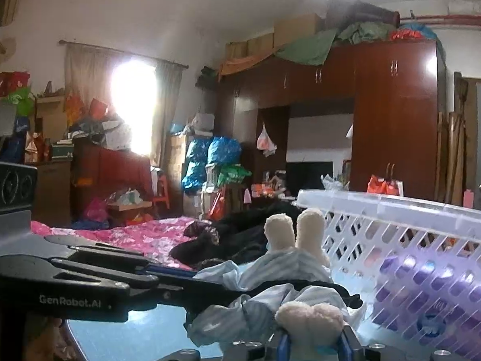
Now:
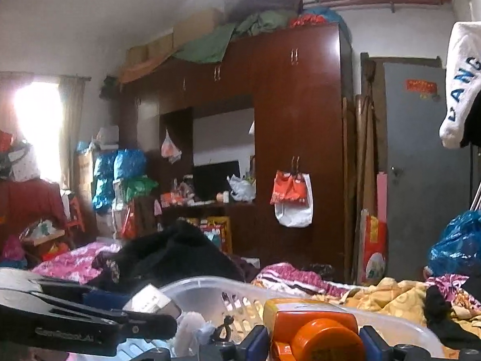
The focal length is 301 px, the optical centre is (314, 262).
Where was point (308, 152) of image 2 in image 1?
[402, 160]
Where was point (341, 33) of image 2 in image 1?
[437, 51]
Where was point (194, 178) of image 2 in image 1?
[287, 174]
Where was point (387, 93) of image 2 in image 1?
[478, 113]
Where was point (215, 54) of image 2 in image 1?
[316, 58]
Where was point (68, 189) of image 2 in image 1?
[158, 167]
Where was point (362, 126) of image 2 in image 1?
[454, 143]
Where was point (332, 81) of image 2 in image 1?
[428, 96]
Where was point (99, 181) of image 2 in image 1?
[191, 163]
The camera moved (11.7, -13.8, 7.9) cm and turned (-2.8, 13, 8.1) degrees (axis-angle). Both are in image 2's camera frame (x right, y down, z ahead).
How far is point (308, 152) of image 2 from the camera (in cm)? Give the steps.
Same point in image 1: (402, 160)
Lens distortion: too large to triangulate
Depth by eye ≈ 231.2 cm
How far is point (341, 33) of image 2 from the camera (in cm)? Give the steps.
Same point in image 1: (437, 51)
Lens distortion: too large to triangulate
Depth by eye ≈ 200.6 cm
